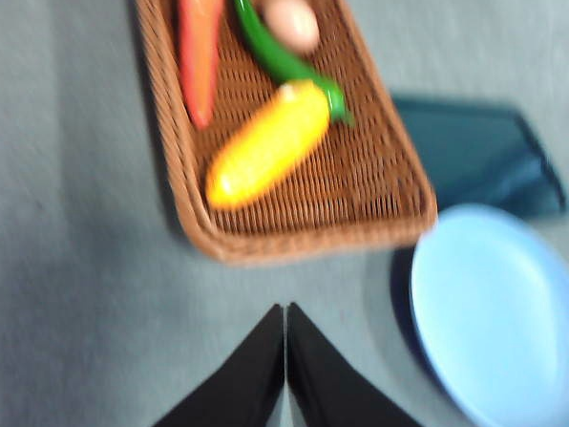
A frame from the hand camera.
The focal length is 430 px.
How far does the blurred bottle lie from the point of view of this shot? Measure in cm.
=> not found
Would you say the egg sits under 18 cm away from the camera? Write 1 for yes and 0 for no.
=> 0
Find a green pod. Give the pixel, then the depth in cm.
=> (x=274, y=53), 38.4 cm
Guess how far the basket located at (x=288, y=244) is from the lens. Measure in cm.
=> approx. 26.4 cm
